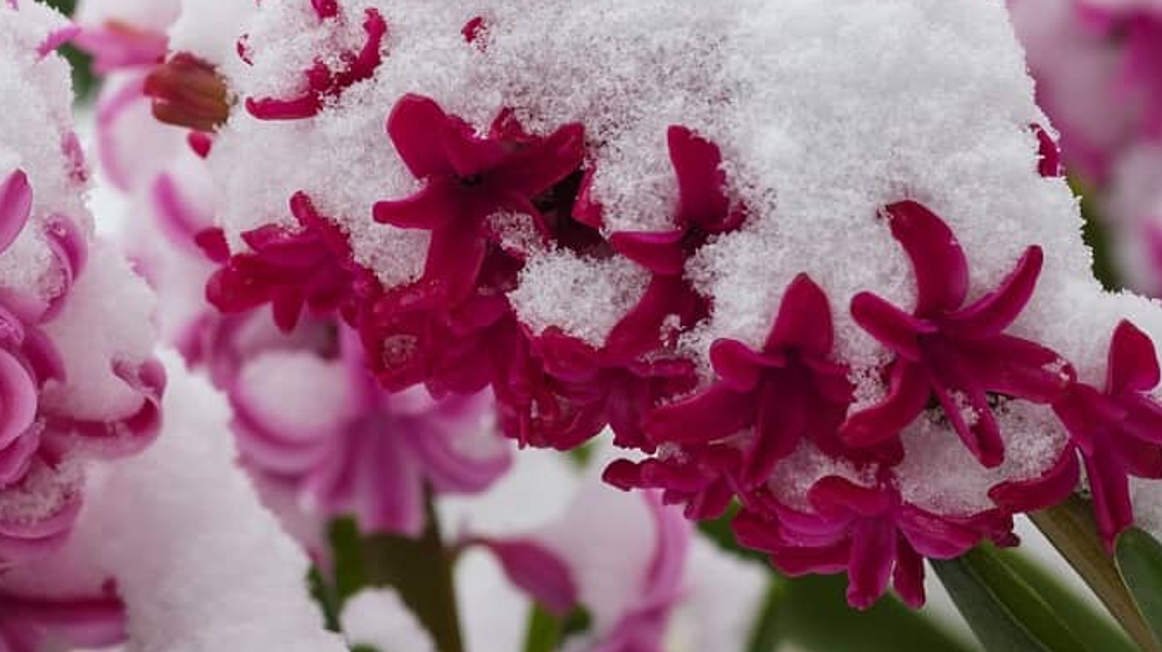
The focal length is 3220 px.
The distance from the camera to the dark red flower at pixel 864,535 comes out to 34.6 cm.
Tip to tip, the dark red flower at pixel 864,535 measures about 3.0 cm.
